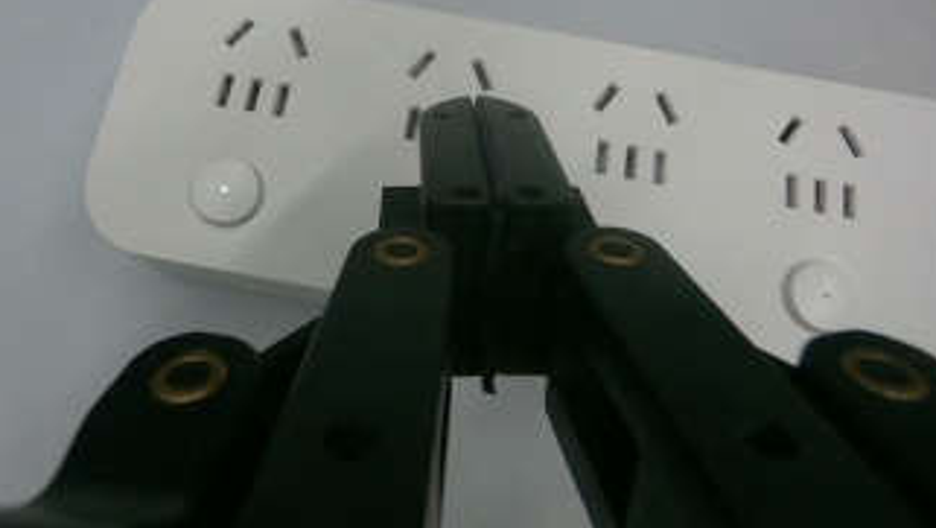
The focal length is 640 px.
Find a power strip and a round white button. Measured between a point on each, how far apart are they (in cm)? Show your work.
Power strip: pixel (829, 193), depth ≈ 13.8 cm
Round white button: pixel (228, 182), depth ≈ 13.3 cm
Difference across the image ≈ 13.0 cm
Depth difference = 13.8 - 13.3 = 0.5 cm
Total distance = √(difference across the image² + depth difference²) = √(13.0² + 0.5²) = 13.0 cm
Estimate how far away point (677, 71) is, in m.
0.145
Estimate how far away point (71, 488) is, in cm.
4.9
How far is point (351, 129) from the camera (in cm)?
13.9
